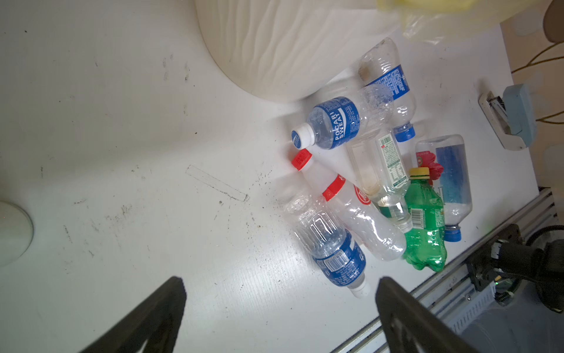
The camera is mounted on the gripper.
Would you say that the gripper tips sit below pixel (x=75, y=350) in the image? No.
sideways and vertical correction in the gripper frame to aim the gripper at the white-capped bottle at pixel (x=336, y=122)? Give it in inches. The gripper should go 2.8 in right and 1.2 in up.
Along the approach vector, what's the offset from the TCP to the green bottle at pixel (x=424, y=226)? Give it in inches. Roughly 7.4 in ahead of the tips.
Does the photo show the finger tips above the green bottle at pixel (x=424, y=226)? No.
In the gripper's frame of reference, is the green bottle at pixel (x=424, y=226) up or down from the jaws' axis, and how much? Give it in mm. The gripper's vertical error to the green bottle at pixel (x=424, y=226), expressed in its own frame, is 123 mm down.
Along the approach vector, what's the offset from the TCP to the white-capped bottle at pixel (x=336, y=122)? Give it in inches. Roughly 7.7 in ahead of the tips.
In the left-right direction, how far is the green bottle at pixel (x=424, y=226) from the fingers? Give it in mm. About 232 mm right.
